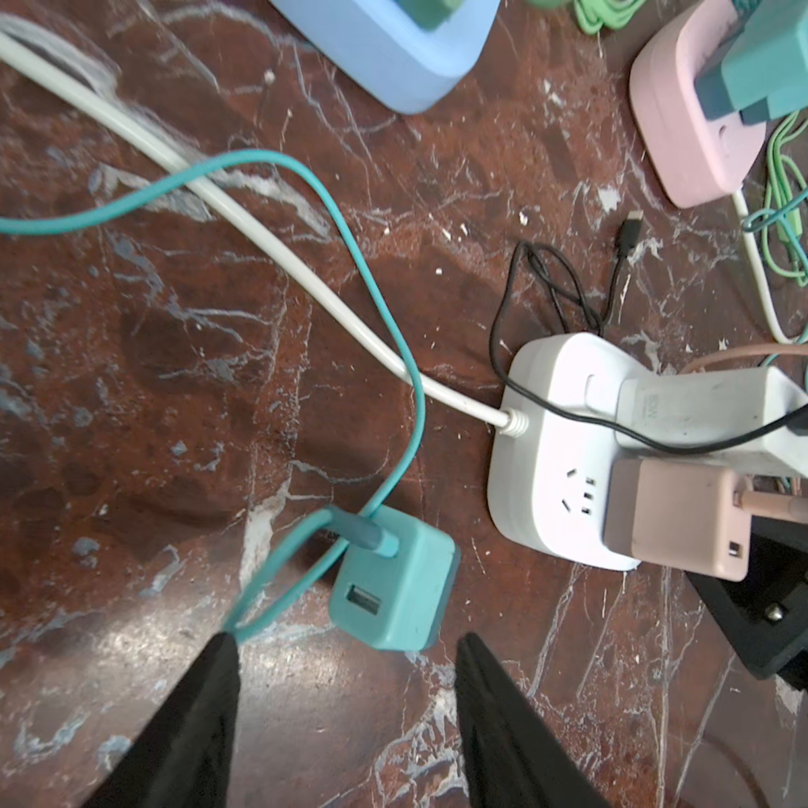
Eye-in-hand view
### Project the centers of the white square socket block at (549, 466) and the teal plug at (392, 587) onto the image's horizontal axis. Which end of the resulting interval, right or left, comes from the teal plug?
left

### Suppose the white square socket block at (549, 466) stays put and the teal plug gets nudged away from it. Seen from the camera, does the teal plug slide right or left?
left

